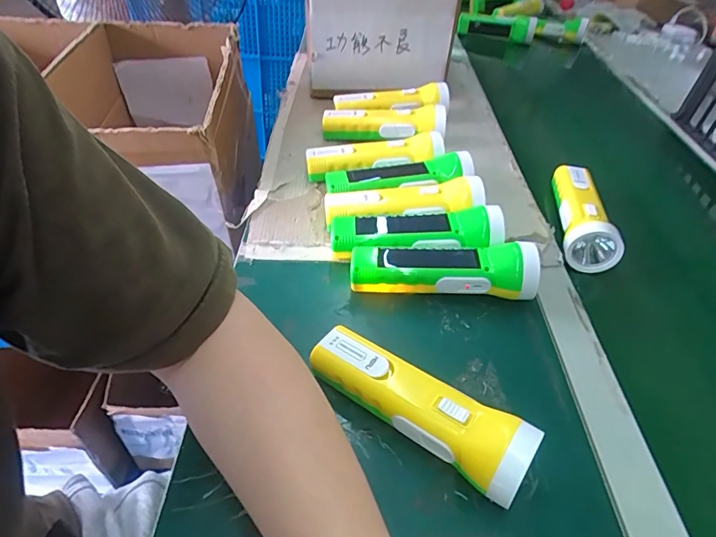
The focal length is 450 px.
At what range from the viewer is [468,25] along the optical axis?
1073mm

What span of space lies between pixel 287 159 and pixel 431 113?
7.89 inches

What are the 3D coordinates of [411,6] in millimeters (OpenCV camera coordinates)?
(72, -353, 612)

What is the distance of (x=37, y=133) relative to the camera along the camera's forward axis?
22.1cm

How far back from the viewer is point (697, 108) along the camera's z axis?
2.297 ft

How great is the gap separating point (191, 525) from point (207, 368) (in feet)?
0.34

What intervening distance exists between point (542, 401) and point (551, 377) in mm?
25

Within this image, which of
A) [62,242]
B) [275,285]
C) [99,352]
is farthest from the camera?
[275,285]

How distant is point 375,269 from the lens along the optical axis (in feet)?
1.35

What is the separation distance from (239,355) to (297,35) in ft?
3.73

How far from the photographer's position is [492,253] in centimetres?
42.3

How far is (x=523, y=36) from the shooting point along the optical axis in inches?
44.57

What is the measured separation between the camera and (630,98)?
2.768ft

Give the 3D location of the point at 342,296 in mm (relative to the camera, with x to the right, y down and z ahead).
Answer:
(-15, 26, 427)

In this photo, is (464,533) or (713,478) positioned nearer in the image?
(464,533)

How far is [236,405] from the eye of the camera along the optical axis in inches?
9.92

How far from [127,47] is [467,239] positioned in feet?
2.10

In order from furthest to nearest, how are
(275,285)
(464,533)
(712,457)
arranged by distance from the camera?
(712,457) > (275,285) > (464,533)

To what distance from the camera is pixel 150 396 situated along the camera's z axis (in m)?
0.80

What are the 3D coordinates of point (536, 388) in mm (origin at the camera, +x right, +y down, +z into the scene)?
(141, 94, 359)

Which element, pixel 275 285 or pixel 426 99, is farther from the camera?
pixel 426 99

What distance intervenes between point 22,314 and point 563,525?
34.2 cm

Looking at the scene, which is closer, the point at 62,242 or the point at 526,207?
the point at 62,242
